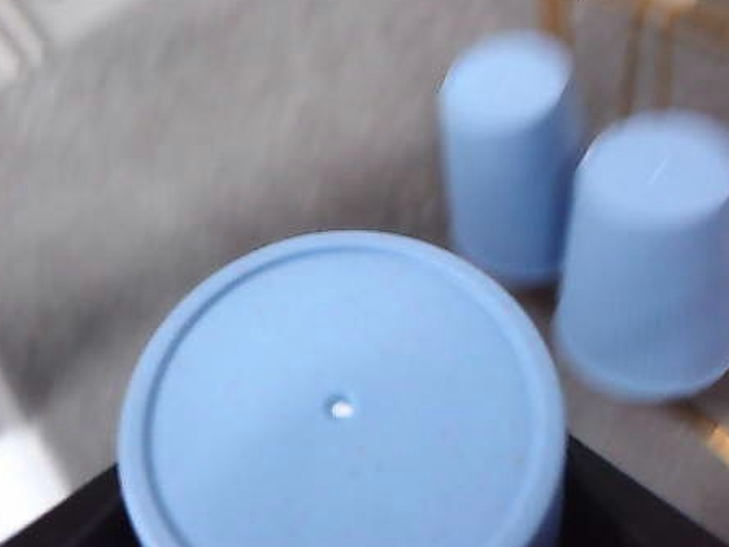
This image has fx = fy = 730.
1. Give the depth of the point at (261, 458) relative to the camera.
3.5 in
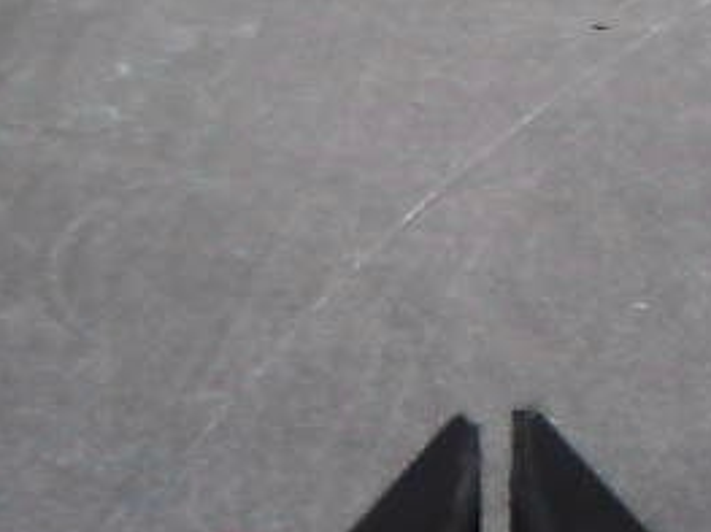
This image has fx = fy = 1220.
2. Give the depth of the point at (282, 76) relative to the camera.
16.1 in
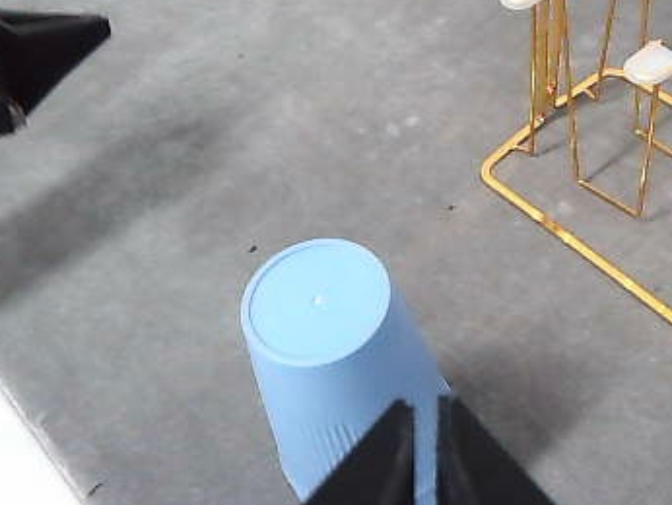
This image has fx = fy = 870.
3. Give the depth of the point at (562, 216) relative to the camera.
19.8 in
